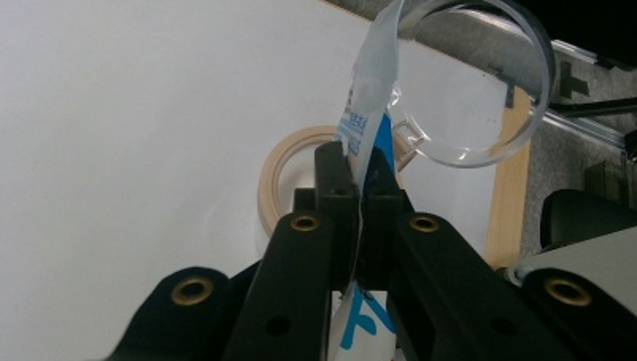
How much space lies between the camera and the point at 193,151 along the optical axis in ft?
0.91

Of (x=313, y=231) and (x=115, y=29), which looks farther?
(x=115, y=29)

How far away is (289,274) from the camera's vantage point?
63 millimetres

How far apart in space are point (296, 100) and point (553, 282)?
0.906 feet

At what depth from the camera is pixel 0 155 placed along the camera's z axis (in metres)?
0.25

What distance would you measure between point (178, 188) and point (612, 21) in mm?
1610

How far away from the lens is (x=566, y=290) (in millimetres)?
63

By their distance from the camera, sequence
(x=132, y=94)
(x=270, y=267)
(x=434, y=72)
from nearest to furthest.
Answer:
1. (x=270, y=267)
2. (x=434, y=72)
3. (x=132, y=94)

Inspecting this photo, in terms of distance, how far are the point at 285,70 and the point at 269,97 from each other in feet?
0.12

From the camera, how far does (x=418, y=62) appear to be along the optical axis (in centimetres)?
17.1

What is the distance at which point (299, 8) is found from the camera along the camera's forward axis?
0.36 metres

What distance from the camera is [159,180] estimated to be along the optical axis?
0.26 meters

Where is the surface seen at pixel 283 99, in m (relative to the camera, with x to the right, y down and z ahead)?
(-0.032, -0.073, 0.313)

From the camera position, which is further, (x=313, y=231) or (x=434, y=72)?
(x=434, y=72)

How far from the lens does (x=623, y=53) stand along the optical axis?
1.30 meters

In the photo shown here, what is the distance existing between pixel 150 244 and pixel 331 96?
0.649ft

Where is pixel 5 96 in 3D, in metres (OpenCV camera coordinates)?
(-0.241, -0.065, 0.266)

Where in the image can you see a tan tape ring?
(283, 175)
